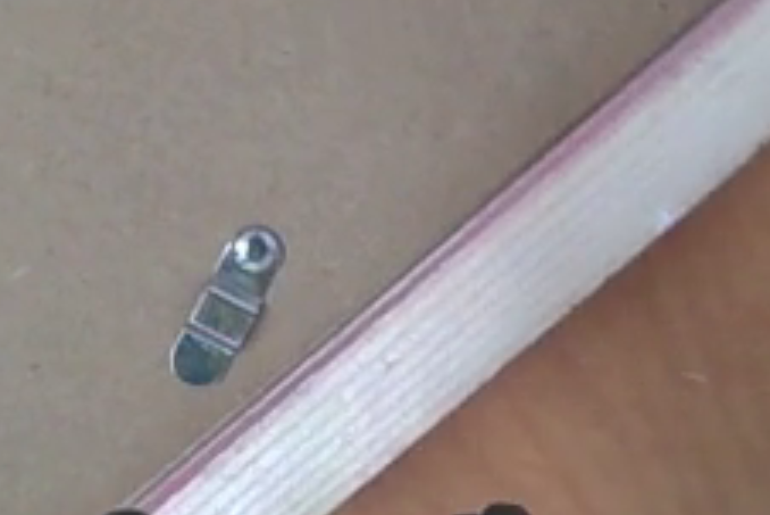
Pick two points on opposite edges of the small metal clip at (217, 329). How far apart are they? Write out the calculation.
True size ≈ 2.4 cm
Edge pixels: (190, 384), (268, 228)
Size in the image = √((268 − 190)² + (384 − 228)²) = 174 px
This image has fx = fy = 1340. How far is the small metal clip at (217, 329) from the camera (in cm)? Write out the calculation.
Distance from the camera = focal length × true size / size in the image = 1340 × 2.4 / 174 = 18.5 cm
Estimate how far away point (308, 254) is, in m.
0.189
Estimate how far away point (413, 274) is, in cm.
18.8
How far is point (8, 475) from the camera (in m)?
0.190
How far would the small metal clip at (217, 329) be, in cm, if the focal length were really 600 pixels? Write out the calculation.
Distance from the camera = focal length × true size / size in the image = 600 × 2.4 / 174 = 8.3 cm
